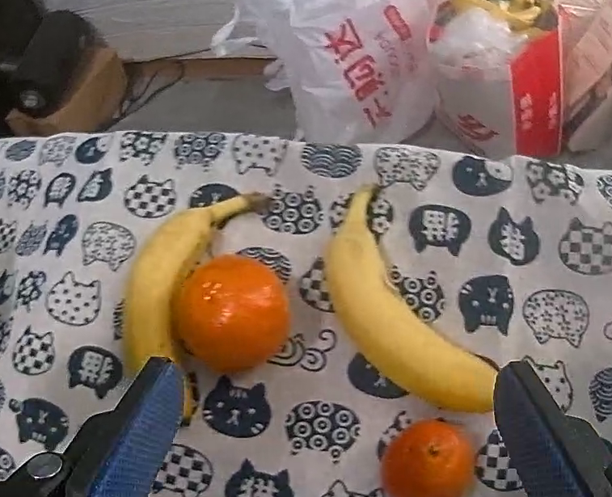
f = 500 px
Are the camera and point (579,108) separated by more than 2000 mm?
nope
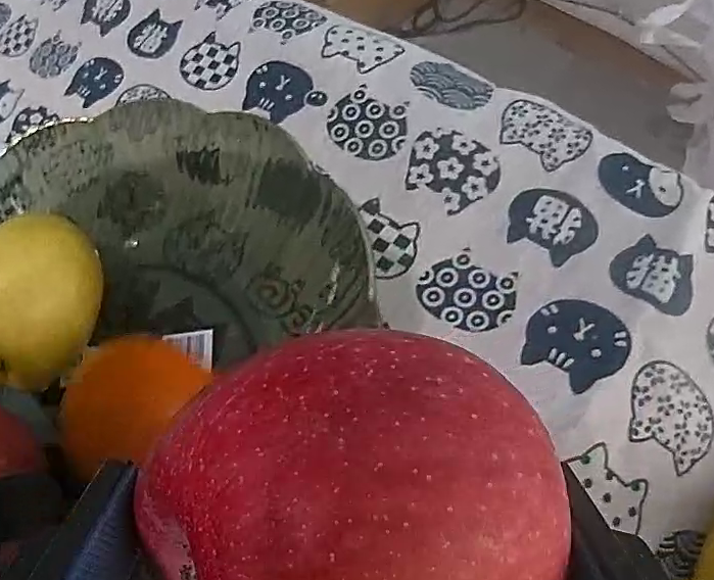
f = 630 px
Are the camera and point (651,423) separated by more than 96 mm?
yep
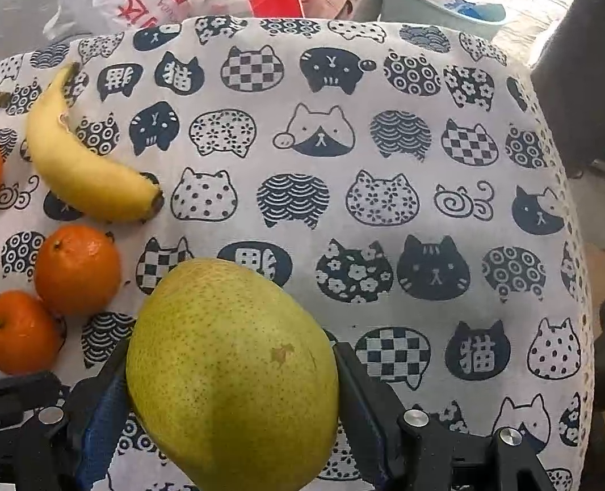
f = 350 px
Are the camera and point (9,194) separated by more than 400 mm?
nope
